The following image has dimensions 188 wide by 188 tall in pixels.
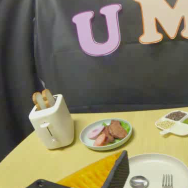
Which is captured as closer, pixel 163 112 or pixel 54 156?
pixel 54 156

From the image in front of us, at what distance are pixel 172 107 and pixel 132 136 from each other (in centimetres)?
35.3

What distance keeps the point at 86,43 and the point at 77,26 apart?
0.140m

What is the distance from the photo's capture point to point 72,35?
921 mm

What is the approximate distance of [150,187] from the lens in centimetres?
33.2

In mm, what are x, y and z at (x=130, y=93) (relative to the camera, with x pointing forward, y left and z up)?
(887, -198, 3)

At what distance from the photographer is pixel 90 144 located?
0.625 metres

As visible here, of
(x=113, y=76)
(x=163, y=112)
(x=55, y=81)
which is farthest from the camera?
(x=55, y=81)

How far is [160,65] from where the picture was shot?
0.754 meters

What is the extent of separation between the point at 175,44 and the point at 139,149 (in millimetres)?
570

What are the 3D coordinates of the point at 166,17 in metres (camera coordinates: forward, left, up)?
(0.658, -0.308, 0.424)

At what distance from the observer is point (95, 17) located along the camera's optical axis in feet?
2.698

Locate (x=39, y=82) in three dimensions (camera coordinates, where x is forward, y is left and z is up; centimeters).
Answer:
(116.4, 41.0, 8.9)

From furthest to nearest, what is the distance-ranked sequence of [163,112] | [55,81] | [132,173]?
[55,81] → [163,112] → [132,173]

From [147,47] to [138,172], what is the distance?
0.640 meters

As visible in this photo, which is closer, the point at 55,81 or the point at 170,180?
the point at 170,180

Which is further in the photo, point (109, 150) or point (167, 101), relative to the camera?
point (167, 101)

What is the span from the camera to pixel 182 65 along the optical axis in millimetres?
705

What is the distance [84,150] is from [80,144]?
0.185 feet

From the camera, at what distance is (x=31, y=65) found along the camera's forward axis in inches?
44.26

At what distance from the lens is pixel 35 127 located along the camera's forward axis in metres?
0.631

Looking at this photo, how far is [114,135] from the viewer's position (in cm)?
62.0

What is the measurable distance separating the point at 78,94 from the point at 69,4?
2.073 ft
